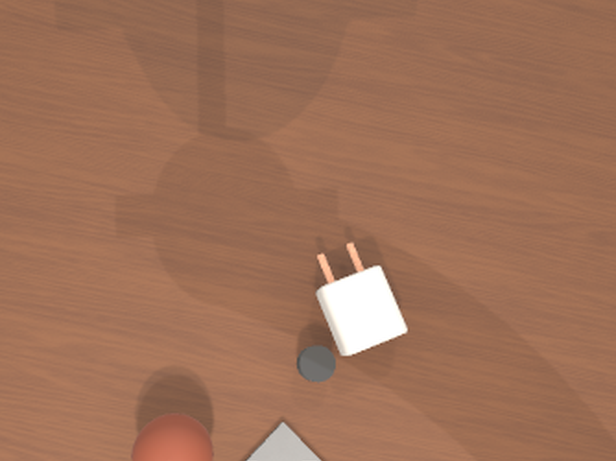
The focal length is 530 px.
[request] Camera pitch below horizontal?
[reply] 73 degrees
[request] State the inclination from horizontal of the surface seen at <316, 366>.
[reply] 0 degrees
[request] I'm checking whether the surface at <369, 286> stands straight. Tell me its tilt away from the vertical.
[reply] 90 degrees
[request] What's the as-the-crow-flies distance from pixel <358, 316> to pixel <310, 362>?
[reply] 38mm
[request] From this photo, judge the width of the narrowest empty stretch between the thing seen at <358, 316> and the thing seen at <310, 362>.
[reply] 6mm
